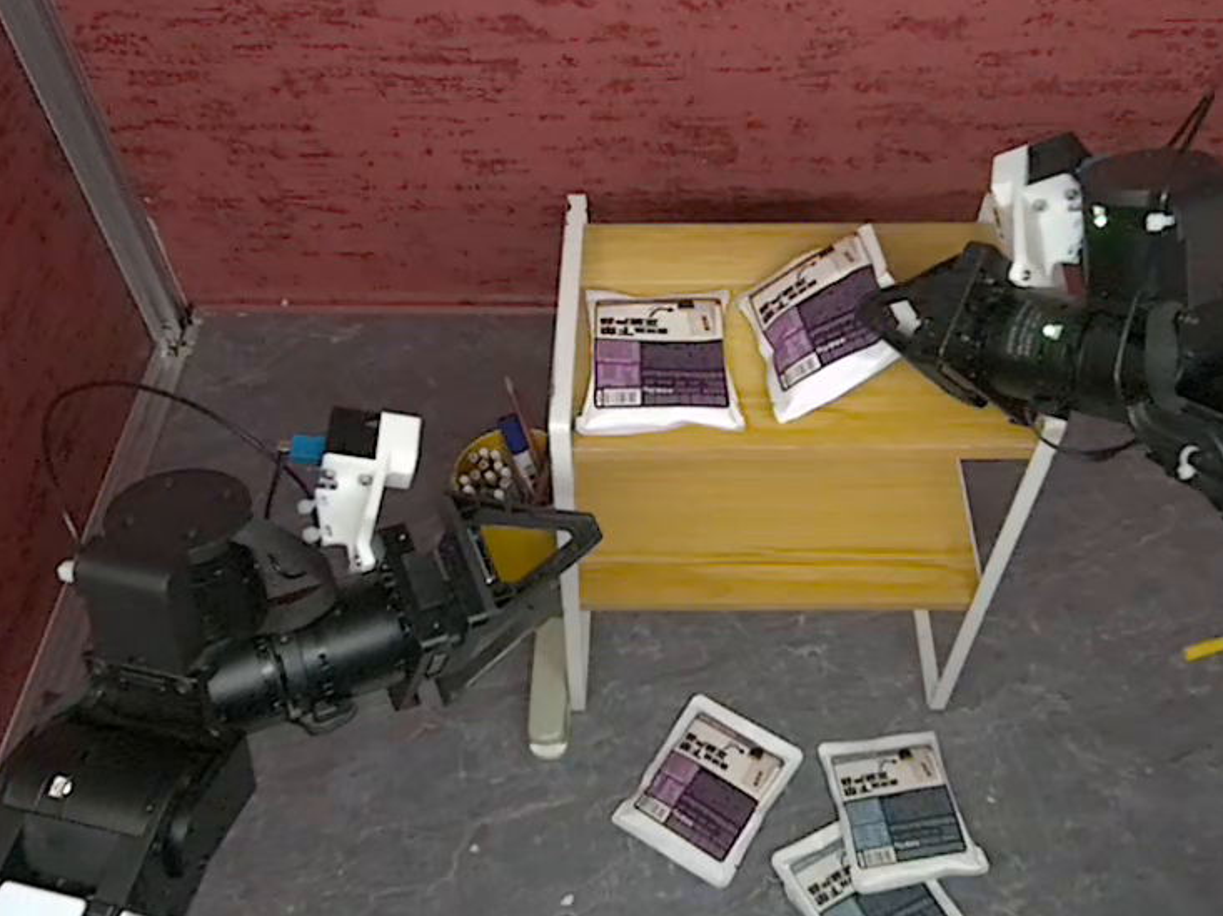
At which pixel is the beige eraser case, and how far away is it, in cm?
(549, 673), 93.2 cm
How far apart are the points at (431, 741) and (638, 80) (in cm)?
58.3
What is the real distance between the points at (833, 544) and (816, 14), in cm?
45.7
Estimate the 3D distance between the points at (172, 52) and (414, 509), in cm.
44.5
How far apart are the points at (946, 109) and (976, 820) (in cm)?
60.7
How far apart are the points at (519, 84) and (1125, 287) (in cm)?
66.4
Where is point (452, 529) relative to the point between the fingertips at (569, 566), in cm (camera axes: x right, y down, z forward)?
-4.4, -2.6, -8.7
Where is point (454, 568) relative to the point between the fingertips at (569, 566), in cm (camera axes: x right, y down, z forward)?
-4.2, -1.0, -9.4
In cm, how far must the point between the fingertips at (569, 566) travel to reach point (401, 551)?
10.4
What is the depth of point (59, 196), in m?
1.075
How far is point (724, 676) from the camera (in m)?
0.985
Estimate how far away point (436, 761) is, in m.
0.924
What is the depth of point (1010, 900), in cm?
87.0
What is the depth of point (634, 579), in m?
0.844
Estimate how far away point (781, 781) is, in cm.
91.4
